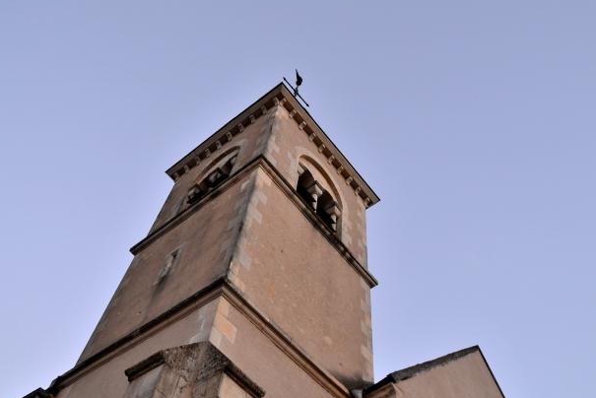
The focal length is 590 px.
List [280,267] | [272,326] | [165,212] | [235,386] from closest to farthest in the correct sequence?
[235,386], [272,326], [280,267], [165,212]

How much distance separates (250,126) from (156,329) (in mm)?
6554

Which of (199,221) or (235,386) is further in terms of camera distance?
(199,221)

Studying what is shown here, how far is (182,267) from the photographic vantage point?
26.9ft

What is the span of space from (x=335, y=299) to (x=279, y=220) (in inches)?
59.2

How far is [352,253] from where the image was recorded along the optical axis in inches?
415

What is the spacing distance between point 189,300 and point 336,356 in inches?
94.2

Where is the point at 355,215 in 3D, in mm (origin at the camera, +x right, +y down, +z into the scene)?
(1228, 349, 12651)

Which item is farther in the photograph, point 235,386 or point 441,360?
point 441,360

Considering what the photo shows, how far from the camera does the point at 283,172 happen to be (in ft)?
34.5

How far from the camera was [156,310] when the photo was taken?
7591mm

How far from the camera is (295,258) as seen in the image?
8.61 meters

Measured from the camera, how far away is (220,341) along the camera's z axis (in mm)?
6033

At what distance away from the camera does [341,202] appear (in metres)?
12.4

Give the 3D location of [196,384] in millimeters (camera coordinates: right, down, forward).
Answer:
(-886, 1621, 5177)

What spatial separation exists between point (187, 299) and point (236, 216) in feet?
6.22

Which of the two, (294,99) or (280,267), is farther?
(294,99)

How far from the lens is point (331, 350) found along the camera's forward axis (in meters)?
8.03

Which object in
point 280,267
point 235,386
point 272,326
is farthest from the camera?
point 280,267

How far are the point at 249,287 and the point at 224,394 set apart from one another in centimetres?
228

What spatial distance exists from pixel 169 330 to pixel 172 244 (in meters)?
3.03

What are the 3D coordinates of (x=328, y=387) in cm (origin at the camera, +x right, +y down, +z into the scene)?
(37, 230, 723)

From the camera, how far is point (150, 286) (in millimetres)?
8584
